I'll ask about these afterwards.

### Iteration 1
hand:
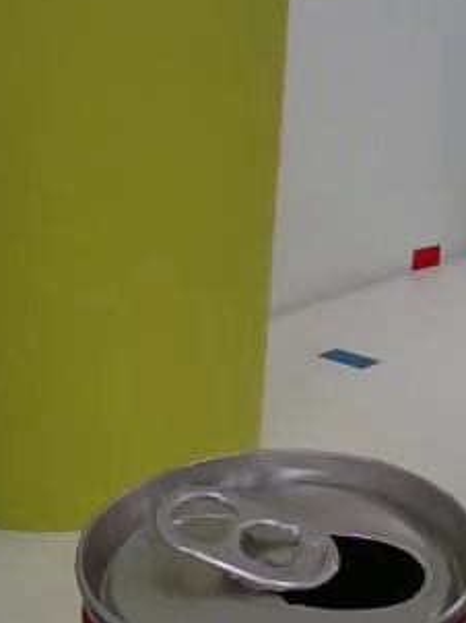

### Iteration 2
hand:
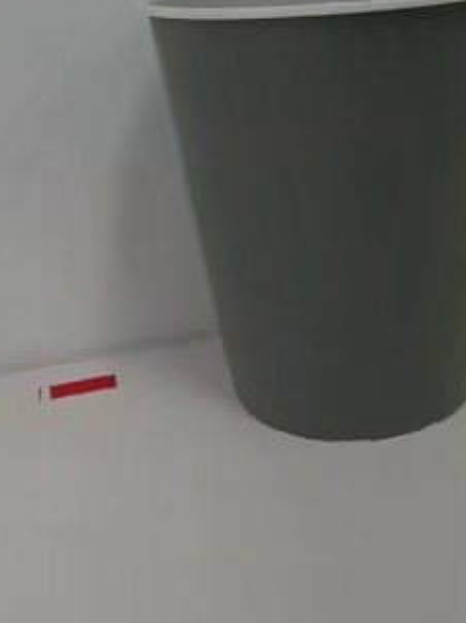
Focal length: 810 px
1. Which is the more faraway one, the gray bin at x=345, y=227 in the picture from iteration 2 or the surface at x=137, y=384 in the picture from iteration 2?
Farther: the surface at x=137, y=384 in the picture from iteration 2
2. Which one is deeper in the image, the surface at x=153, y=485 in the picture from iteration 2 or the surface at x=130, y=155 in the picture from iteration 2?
The more distant is the surface at x=130, y=155 in the picture from iteration 2.
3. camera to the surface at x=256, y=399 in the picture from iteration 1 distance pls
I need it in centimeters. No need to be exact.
It's roughly 35 cm from the lens.
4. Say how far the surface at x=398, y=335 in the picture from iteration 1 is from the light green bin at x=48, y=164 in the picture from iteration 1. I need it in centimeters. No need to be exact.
About 32 cm, straight-line.
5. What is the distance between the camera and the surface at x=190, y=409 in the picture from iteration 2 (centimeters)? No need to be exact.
Its depth is about 51 cm.
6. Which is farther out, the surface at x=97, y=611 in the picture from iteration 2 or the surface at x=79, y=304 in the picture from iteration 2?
Probably the surface at x=79, y=304 in the picture from iteration 2.
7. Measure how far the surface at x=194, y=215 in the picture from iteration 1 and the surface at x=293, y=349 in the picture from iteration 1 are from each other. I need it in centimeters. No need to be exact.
Around 24 cm, point to point.
